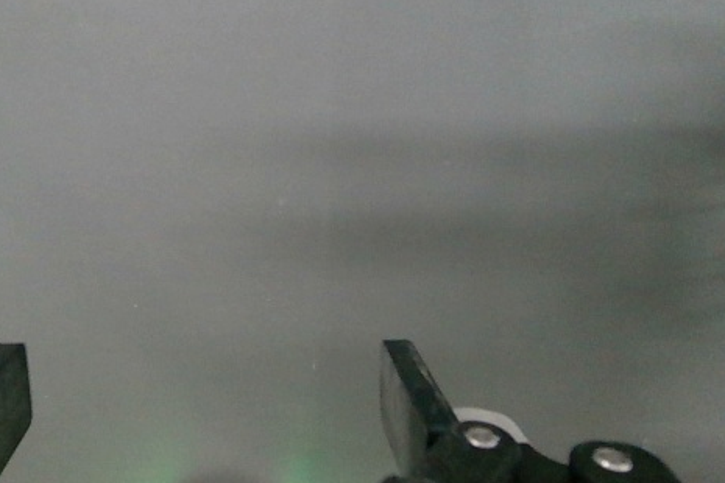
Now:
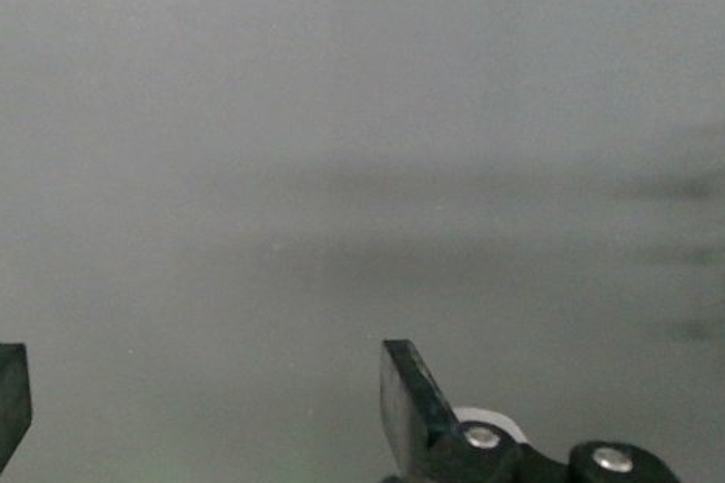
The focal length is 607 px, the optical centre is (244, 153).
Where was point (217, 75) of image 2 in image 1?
[221, 26]
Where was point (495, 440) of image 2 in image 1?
on the gripper
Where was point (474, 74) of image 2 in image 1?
[486, 24]
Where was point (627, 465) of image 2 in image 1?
on the gripper
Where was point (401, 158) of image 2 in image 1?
[409, 111]
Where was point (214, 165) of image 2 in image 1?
[218, 119]
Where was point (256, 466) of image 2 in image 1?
[260, 418]
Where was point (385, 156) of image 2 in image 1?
[393, 109]
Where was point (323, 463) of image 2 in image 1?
[326, 415]
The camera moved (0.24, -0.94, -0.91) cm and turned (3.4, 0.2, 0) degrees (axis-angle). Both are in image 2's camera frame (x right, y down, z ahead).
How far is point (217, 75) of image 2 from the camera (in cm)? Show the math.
In image 1: (221, 26)
Lens distortion: small
With the camera's turn undone = (221, 26) rotated by (-3.4, -0.2, 0) degrees = (219, 63)
Disparity in y = 63 - 75 = -12 px
Pixels from centre = 63 - 153 = -90 px
Depth = (focal length * move down - pixels from centre * move ahead) / disparity = (607 * (-0.94) - (-90) * (-0.91)) / (-12) = (-570.58 - 81.9) / (-12) = -652.48 / (-12) = 54.4 cm
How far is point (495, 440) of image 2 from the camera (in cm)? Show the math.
In image 1: it moves with the camera, so can't triangulate
Estimated depth ~ 10.3 cm
